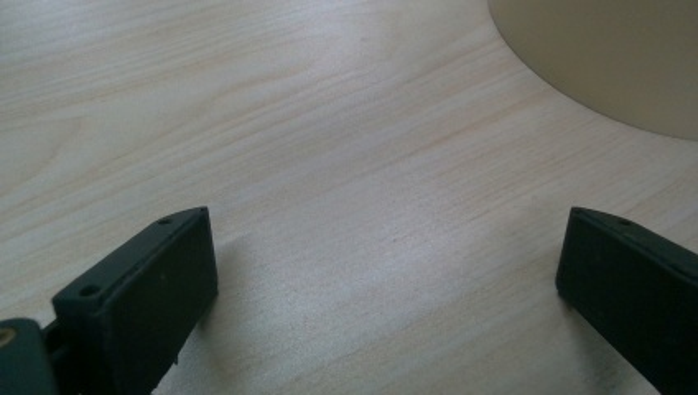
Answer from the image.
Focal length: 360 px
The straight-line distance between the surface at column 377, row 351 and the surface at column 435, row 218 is 52 millimeters.
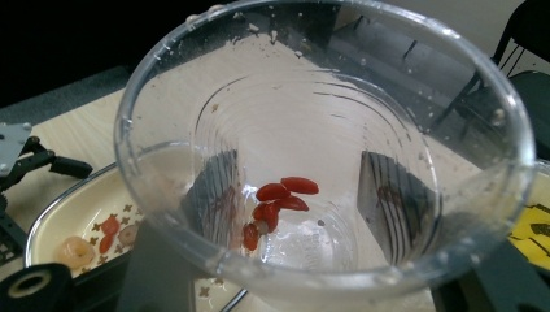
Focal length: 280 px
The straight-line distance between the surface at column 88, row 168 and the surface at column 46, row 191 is 53 millimeters.
